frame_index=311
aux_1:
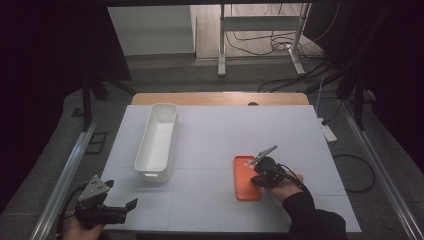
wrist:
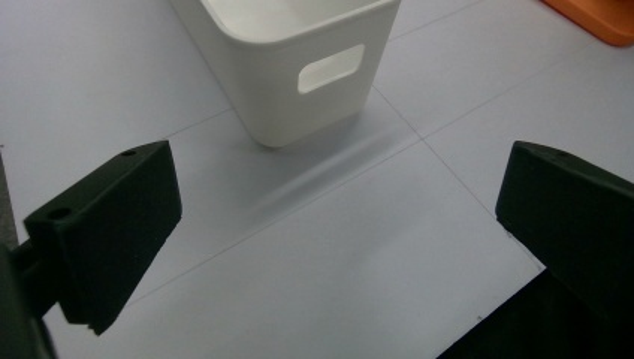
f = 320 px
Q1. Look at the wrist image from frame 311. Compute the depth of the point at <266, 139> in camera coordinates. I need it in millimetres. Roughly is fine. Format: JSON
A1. {"estimate_mm": 203}

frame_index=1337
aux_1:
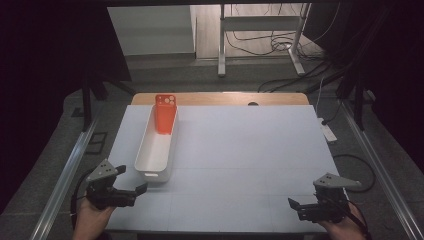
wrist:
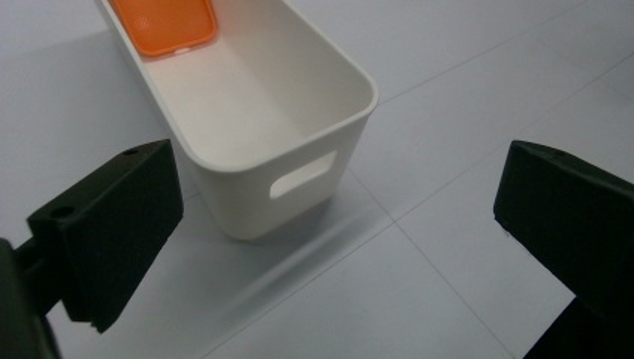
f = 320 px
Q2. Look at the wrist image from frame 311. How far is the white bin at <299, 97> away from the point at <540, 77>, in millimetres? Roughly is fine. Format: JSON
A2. {"estimate_mm": 210}

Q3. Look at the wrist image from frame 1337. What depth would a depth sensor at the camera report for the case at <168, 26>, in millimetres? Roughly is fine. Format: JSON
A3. {"estimate_mm": 286}

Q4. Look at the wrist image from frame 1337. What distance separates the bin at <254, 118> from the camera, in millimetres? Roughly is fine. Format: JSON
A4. {"estimate_mm": 263}

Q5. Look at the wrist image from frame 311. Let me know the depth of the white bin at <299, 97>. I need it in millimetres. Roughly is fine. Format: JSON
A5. {"estimate_mm": 176}

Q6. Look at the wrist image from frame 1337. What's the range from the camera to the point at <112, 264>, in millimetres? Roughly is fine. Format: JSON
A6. {"estimate_mm": 64}

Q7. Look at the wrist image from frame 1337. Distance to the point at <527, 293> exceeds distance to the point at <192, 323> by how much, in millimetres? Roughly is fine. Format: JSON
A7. {"estimate_mm": 31}

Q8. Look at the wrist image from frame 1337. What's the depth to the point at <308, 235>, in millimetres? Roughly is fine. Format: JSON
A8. {"estimate_mm": 215}

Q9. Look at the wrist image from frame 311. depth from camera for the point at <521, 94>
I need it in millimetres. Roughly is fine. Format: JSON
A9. {"estimate_mm": 249}

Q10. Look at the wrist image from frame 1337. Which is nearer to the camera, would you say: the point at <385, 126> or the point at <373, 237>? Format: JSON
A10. {"estimate": "point at <373, 237>"}

